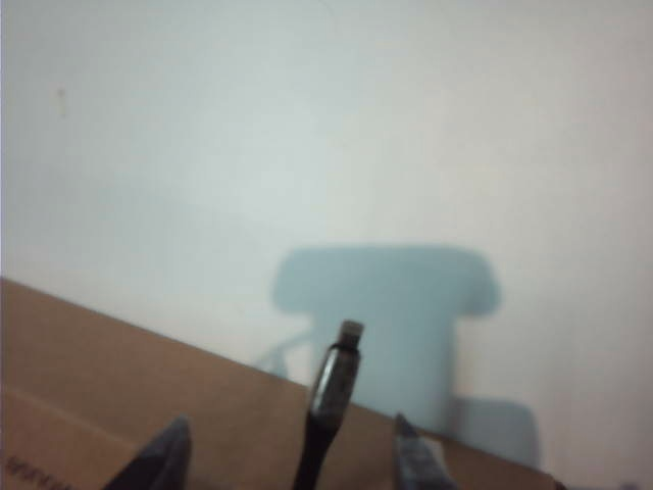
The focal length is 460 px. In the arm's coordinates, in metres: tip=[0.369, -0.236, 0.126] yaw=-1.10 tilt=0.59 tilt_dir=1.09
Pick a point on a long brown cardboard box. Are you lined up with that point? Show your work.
Long brown cardboard box: at (94, 382)
Going straight down, the gripper lands at: (339, 388)
Error right in the image ≈ -0.092 m
Error up in the image ≈ -0.014 m
Image right, in the arm's axes = (cos(yaw), sin(yaw)) = (cos(-1.10), sin(-1.10)) = (0.454, -0.891)
Image up, in the arm's axes = (-sin(yaw), cos(yaw)) = (0.891, 0.454)
Move = error right * image right + error up * image up = -0.092 * (0.454, -0.891) + (-0.014) * (0.891, 0.454) = (-0.054, 0.076) m
New position = tip + move = (0.369, -0.236) + (-0.054, 0.076) = (0.315, -0.160) m
Length of the move = sqrt((-0.054)^2 + 0.076^2) = 0.093 m
Lined up (within 0.02 m)? 0.093 >= 0.02, so no
